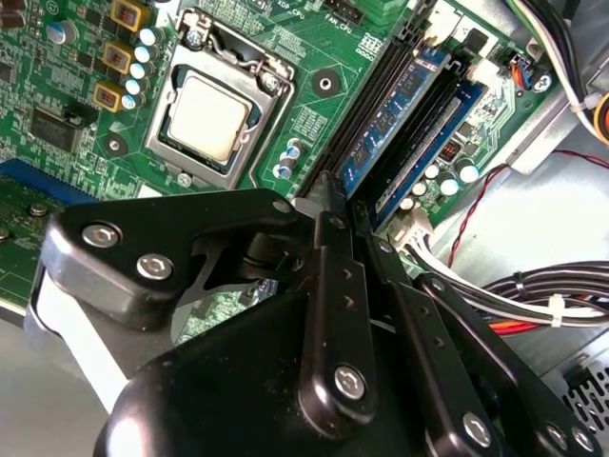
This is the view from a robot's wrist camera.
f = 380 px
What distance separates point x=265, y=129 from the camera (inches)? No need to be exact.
7 in

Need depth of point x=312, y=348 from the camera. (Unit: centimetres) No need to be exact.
7 cm

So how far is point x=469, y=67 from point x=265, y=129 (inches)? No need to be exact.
3 in

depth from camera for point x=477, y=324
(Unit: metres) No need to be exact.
0.11 m

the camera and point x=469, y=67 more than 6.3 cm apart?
yes

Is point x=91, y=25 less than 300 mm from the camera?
yes

